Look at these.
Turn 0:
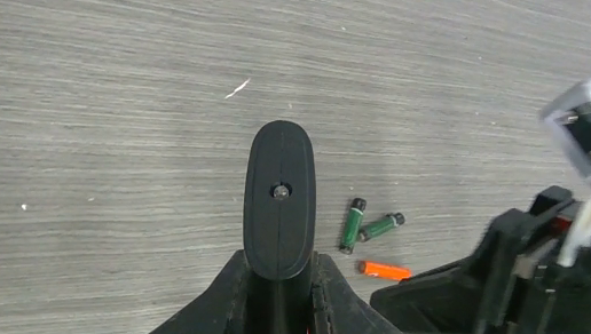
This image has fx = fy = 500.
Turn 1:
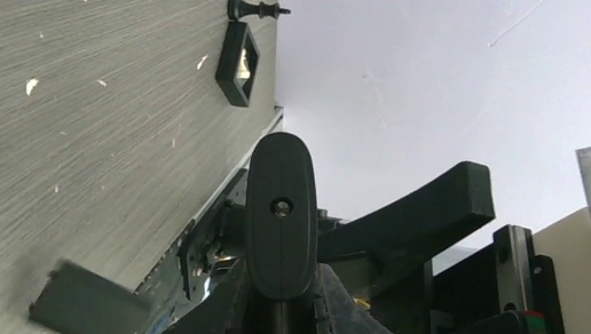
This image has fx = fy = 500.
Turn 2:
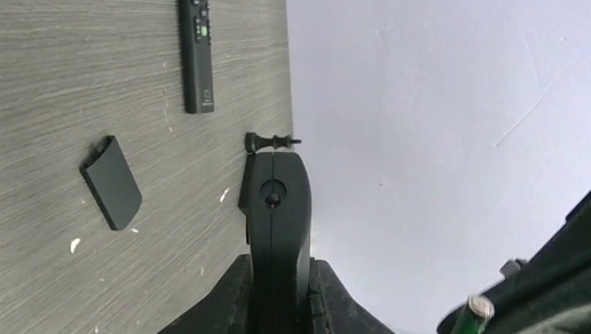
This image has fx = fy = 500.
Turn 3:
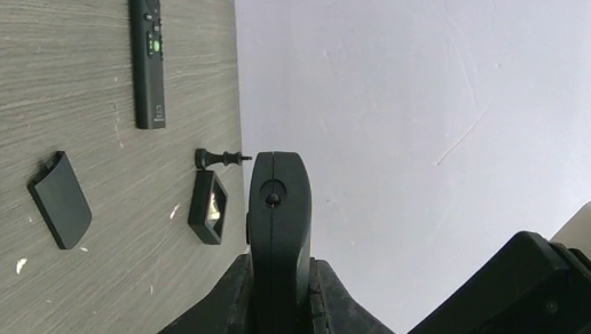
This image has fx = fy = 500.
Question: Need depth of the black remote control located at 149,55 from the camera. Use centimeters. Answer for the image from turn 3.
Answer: 42.8cm from the camera.

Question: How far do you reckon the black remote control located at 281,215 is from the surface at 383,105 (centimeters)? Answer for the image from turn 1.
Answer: About 71.3cm apart.

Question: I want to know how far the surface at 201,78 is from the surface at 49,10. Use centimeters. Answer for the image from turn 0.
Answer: ~10.1cm

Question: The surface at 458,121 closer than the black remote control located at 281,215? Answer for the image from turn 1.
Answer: No

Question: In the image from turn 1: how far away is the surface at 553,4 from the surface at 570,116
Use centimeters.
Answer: Estimated: 16.5cm.

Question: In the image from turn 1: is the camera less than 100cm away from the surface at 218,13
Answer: Yes

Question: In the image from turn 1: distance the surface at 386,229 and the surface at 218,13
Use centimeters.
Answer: Roughly 37.7cm in a straight line.

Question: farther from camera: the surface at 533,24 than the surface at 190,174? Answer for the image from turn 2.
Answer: Yes

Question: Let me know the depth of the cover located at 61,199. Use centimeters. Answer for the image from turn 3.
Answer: It's roughly 31.6cm from the lens.

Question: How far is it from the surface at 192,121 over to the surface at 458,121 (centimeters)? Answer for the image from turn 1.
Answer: That's roughly 46.4cm.

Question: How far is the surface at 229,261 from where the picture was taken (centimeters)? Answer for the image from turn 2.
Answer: Around 53.5cm.

